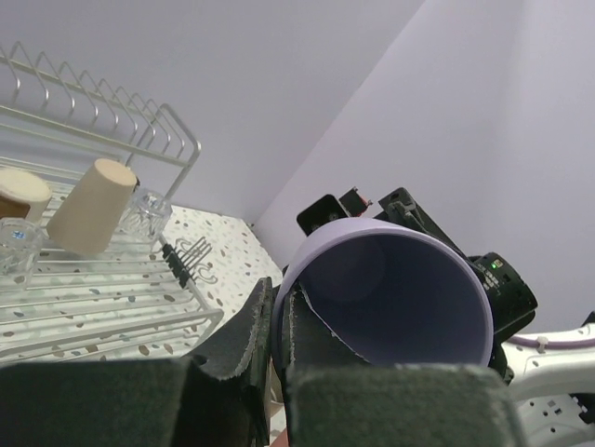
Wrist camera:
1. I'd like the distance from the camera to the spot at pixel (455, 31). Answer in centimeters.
87.7 centimeters
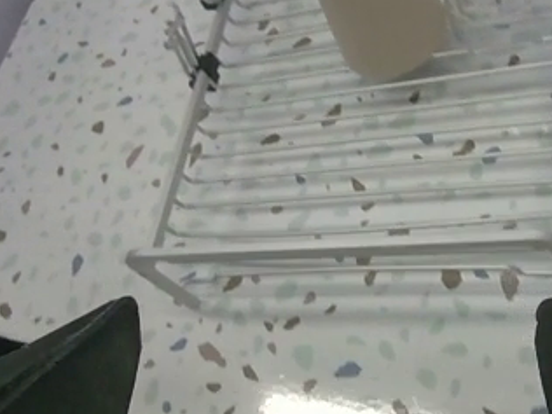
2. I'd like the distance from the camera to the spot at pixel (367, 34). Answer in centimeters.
49.9 centimeters
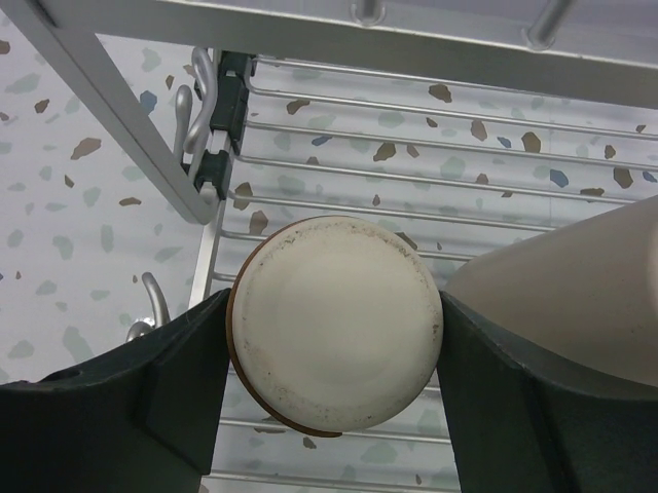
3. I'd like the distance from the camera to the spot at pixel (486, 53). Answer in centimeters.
6.9 centimeters
